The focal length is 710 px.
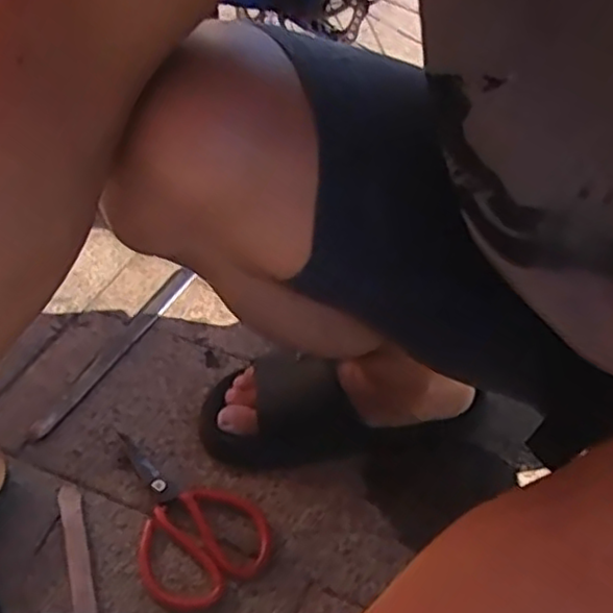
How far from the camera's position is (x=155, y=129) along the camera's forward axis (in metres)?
0.312

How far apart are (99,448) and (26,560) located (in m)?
0.121

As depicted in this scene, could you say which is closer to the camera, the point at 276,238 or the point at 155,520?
the point at 276,238

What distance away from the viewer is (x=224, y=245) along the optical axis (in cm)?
34.8

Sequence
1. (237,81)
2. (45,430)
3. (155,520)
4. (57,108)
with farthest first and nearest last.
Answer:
(45,430)
(155,520)
(237,81)
(57,108)

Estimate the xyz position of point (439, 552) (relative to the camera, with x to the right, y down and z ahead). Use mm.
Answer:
(58, 108, 312)

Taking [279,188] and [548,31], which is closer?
[548,31]

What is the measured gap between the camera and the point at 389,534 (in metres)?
0.584

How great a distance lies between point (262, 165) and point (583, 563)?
0.208 metres

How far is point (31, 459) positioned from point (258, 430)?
0.212 m

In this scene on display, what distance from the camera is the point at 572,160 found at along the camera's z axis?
26.5 cm

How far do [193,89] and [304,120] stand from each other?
5.0 cm

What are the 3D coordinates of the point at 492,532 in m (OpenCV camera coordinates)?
(0.078, 0.095, 0.303)

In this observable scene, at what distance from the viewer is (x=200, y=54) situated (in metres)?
0.307

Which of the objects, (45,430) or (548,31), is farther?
(45,430)

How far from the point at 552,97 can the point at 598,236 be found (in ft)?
0.183

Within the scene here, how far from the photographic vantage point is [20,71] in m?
0.266

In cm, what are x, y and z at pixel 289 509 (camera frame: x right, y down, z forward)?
(-1.5, 17.3, 59.7)

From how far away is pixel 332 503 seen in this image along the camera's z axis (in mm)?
603

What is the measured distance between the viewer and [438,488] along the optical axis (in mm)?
650

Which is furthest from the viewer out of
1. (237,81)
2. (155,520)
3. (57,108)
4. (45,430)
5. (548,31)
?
(45,430)

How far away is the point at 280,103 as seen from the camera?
318 millimetres

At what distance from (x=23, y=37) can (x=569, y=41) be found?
0.191 metres
